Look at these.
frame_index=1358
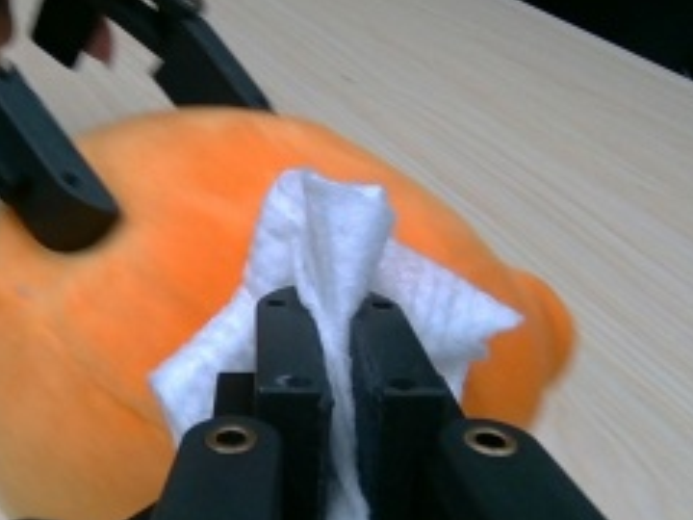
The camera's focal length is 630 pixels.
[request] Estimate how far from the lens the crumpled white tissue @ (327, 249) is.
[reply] 9.5 centimeters or so.
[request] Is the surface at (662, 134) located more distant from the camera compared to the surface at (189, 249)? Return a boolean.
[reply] True
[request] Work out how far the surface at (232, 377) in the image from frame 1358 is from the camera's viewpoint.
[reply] Estimated at 8.3 centimeters.
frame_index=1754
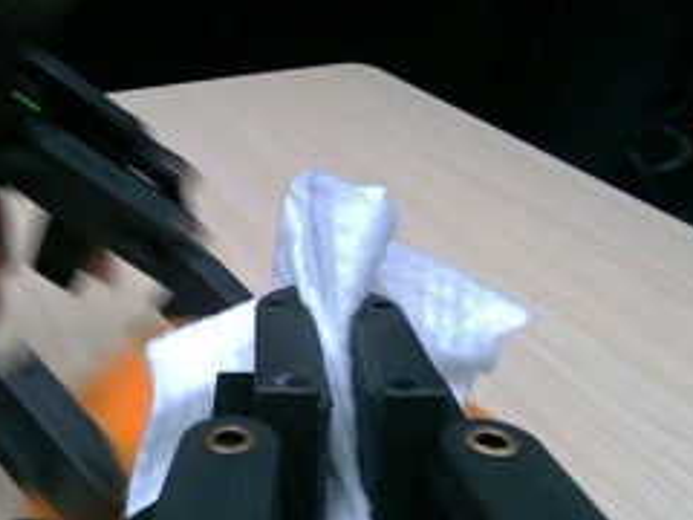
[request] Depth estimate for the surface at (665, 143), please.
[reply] Looks like 182.5 centimeters.
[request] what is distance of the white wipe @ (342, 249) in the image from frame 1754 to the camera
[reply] Estimated at 9.8 centimeters.
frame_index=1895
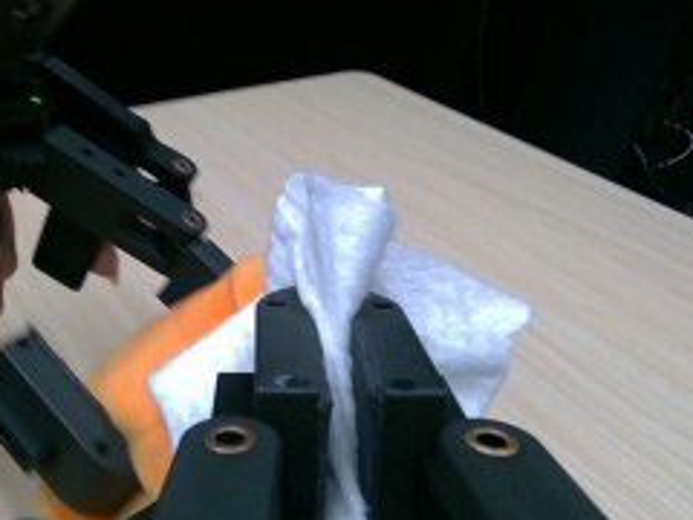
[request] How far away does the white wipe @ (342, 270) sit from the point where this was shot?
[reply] About 9.9 centimeters from the camera.
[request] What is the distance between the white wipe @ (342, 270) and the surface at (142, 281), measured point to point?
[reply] approx 27.8 centimeters
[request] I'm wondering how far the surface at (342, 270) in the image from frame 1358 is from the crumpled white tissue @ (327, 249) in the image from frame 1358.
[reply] About 0.4 centimeters.
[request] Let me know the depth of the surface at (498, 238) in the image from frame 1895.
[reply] The surface at (498, 238) in the image from frame 1895 sits about 45.2 centimeters away.
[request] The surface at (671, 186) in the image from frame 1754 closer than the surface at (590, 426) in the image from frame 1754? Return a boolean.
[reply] False
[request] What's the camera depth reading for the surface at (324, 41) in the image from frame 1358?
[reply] About 45.9 centimeters.
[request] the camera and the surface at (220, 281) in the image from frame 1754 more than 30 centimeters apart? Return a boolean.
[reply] False
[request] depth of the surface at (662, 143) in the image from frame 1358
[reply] That's 42.5 centimeters.
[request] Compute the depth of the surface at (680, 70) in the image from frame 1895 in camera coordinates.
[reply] It's roughly 174.9 centimeters from the lens.
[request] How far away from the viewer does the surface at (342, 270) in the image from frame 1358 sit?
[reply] I'd say 9.5 centimeters.
